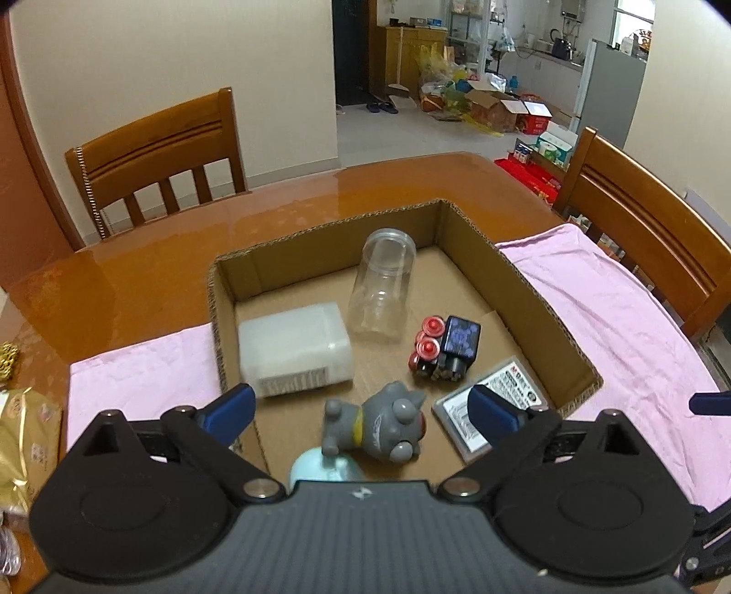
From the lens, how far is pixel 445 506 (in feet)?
0.174

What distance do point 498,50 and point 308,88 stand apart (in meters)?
3.072

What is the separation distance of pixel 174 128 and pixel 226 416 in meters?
0.681

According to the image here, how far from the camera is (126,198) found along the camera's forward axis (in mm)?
577

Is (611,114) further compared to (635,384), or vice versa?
(611,114)

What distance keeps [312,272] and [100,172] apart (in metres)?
0.563

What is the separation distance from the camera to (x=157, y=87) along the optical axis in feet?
4.058

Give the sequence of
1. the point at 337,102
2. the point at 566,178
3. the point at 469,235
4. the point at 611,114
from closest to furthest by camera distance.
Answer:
the point at 469,235 < the point at 566,178 < the point at 611,114 < the point at 337,102

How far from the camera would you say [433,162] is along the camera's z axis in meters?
0.560

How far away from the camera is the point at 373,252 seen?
1.003ft

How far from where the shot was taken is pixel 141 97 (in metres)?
1.231

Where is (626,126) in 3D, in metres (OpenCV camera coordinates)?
(1.441, -0.987, 1.224)

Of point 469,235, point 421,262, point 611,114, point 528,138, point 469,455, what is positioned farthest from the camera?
point 528,138

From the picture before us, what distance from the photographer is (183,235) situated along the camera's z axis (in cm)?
42.7

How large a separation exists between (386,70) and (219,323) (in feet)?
11.939

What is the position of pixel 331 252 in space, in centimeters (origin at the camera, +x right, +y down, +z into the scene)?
(-3.0, -5.5, 33.5)

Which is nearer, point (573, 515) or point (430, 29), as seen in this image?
point (573, 515)

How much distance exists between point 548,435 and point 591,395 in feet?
0.536

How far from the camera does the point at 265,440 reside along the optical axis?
236 mm

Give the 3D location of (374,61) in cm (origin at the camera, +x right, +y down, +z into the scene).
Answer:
(13.9, -262.8, 294.1)

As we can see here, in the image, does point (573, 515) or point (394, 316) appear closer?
point (573, 515)

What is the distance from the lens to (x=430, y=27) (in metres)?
2.628

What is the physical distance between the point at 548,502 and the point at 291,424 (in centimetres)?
22.3
